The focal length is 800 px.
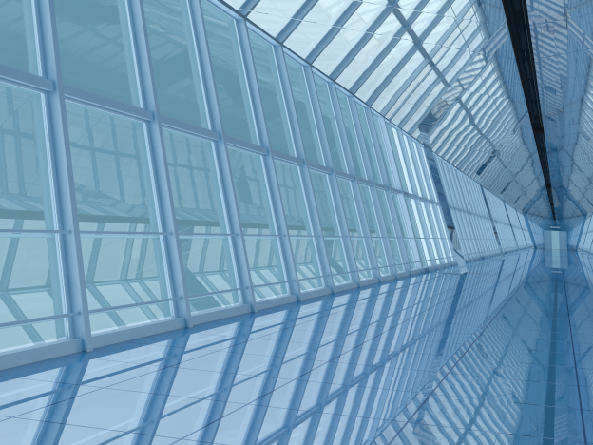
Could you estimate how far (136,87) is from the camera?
3832 cm

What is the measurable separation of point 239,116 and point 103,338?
25915 millimetres

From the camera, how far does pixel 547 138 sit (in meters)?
20.8

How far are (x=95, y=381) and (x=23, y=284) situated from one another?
1470 inches

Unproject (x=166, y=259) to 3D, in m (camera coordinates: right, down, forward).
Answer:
(-1.41, 0.35, 9.33)

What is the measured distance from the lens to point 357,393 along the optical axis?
611cm

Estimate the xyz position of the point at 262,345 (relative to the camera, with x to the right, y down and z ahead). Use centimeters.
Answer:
(-31, 108, 819)

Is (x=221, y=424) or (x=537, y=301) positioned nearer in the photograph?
(x=221, y=424)

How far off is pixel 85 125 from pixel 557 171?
22229 mm

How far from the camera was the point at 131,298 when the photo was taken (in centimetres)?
3603

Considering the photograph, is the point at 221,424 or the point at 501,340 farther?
the point at 501,340

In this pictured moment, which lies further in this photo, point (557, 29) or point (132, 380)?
point (557, 29)

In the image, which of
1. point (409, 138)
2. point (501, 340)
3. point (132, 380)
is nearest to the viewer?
point (132, 380)

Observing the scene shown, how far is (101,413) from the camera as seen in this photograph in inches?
204

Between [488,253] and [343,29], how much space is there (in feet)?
106

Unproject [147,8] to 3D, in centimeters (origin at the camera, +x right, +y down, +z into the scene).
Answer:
(-761, -1056, 3990)

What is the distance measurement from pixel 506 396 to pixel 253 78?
8.29 meters

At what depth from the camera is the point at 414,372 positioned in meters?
7.09

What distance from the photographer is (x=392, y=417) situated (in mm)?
5396

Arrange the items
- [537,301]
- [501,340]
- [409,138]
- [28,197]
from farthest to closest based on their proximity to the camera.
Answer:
1. [28,197]
2. [409,138]
3. [537,301]
4. [501,340]

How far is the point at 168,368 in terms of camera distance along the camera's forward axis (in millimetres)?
6744

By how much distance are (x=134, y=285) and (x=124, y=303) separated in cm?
107

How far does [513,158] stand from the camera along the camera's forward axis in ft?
93.7
